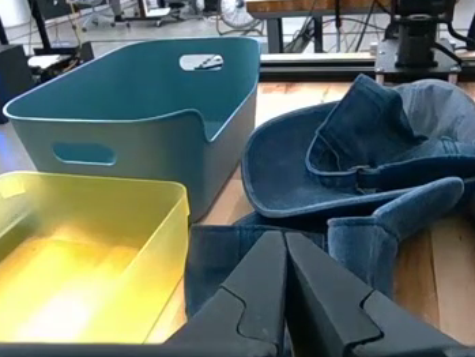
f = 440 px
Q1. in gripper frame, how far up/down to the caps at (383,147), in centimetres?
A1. Down by 6.7 centimetres.

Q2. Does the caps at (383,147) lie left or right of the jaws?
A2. Right.

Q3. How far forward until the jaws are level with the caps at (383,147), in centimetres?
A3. Approx. 33.7 centimetres.

